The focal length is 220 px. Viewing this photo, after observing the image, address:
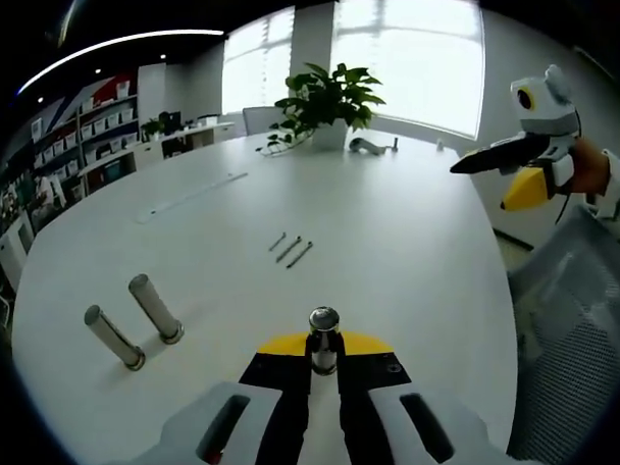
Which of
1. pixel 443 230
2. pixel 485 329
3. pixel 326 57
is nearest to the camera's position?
pixel 485 329

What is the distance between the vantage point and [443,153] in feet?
3.612

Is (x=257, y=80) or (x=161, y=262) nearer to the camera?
(x=161, y=262)

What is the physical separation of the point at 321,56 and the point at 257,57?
51.43 inches

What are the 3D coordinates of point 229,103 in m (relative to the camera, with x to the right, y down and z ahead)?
(-1.494, -2.369, 3.271)

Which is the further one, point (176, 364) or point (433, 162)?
point (433, 162)

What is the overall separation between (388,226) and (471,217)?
0.736 ft

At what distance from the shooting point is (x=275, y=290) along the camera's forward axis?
0.207 metres

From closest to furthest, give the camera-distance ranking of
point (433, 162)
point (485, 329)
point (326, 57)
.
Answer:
point (485, 329) < point (433, 162) < point (326, 57)

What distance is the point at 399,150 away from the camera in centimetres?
92.3

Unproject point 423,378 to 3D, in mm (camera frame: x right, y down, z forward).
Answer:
(87, 114, 123)

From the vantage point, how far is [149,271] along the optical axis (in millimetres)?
215

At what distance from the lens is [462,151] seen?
1694 mm

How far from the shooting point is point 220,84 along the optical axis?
3166 millimetres

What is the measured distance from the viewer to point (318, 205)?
1.201ft

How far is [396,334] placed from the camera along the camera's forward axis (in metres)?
0.161

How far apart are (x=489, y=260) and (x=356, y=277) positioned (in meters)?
0.223

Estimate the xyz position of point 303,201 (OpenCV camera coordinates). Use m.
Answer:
(-0.012, -0.055, 0.380)

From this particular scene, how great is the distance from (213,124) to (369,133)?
2.592 meters

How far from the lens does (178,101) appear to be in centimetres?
369.3

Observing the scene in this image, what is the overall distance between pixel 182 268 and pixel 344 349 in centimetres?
22.0

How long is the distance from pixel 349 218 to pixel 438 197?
0.881 ft

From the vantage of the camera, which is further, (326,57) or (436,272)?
(326,57)
